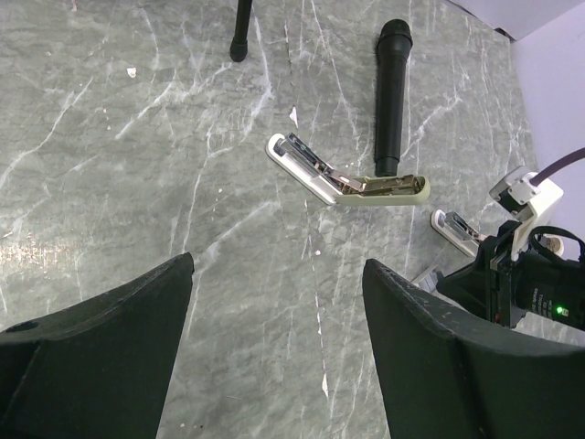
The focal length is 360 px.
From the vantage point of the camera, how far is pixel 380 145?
46.7cm

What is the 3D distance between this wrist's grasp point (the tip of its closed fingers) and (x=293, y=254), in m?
0.24

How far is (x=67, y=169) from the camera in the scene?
0.941 feet

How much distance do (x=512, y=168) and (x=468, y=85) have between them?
0.18 m

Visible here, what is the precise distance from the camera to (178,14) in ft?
1.20

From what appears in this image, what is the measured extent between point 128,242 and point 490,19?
85.0 cm

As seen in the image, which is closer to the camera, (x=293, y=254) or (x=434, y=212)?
(x=293, y=254)

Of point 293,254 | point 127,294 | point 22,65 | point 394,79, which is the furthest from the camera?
point 394,79

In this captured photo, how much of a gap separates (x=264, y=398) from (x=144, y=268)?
0.540 ft

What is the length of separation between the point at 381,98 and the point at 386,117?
0.03 m

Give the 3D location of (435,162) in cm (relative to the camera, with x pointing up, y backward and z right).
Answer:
(9.2, -54.9, 22.2)

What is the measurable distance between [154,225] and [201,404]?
0.16 metres

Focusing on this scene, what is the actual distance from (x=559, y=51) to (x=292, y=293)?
0.80m

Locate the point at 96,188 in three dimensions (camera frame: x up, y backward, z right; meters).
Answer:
(0.027, -0.296, -0.162)

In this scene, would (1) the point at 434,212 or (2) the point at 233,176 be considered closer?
(2) the point at 233,176

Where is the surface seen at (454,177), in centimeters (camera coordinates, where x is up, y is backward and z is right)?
(7.0, -56.8, 26.1)

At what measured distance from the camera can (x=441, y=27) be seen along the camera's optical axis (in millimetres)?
638

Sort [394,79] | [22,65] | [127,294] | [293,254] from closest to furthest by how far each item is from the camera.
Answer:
[127,294], [22,65], [293,254], [394,79]

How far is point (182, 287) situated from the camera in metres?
0.14

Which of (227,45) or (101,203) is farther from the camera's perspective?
(227,45)

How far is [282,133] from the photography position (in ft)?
1.33

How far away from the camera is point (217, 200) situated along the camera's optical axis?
1.148 feet

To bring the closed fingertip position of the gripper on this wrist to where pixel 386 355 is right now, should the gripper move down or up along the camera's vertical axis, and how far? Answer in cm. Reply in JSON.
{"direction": "down", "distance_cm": 2.4}

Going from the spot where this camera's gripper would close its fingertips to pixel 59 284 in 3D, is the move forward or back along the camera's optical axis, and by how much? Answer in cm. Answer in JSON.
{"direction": "forward", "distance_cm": 12.0}

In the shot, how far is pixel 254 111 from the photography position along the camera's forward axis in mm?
393

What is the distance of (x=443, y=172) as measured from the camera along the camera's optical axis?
55.5cm

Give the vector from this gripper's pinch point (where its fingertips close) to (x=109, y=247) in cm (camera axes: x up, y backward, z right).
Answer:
(-0.3, -14.3, -14.4)
